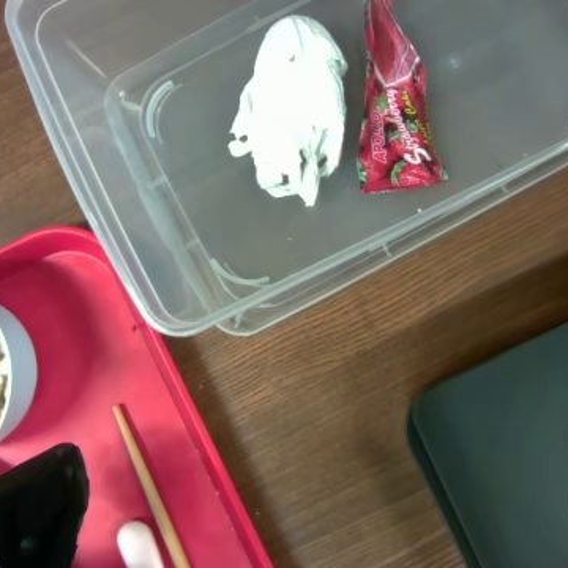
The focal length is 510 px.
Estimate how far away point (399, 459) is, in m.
0.318
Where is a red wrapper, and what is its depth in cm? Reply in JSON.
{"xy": [396, 158], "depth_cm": 31.1}
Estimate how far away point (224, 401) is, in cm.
32.2
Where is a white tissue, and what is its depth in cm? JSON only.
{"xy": [292, 108], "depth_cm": 30.2}
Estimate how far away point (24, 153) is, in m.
0.337
